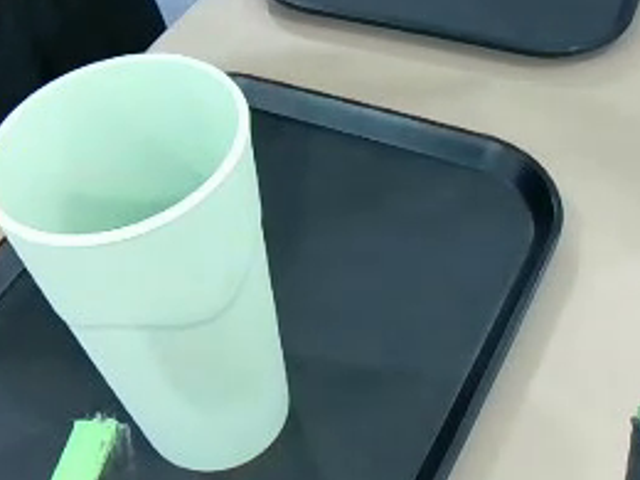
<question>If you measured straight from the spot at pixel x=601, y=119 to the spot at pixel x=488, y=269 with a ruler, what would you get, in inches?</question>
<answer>5.2 in</answer>
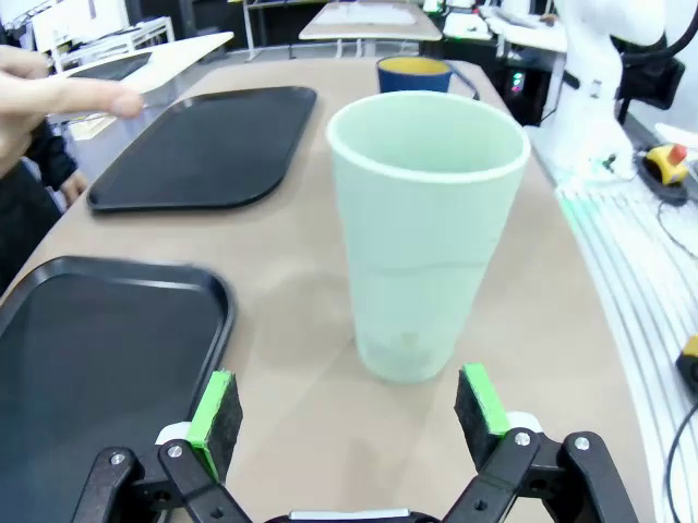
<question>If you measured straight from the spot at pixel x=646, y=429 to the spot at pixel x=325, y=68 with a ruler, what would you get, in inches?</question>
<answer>31.9 in</answer>
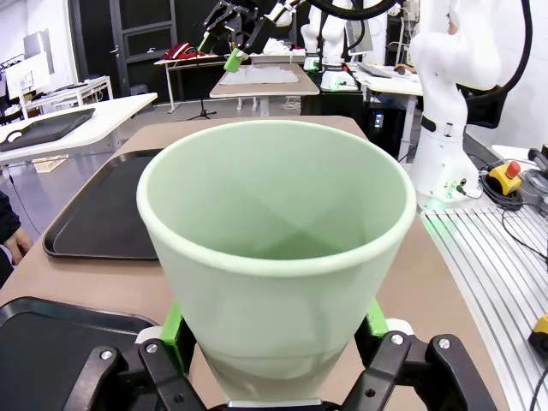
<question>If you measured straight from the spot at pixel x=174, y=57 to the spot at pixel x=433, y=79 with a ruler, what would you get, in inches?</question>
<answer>154.0 in</answer>
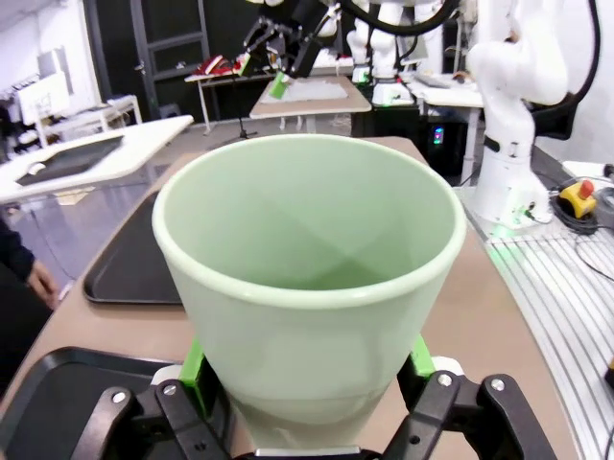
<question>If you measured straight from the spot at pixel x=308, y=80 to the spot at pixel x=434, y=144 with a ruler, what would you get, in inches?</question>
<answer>44.4 in</answer>
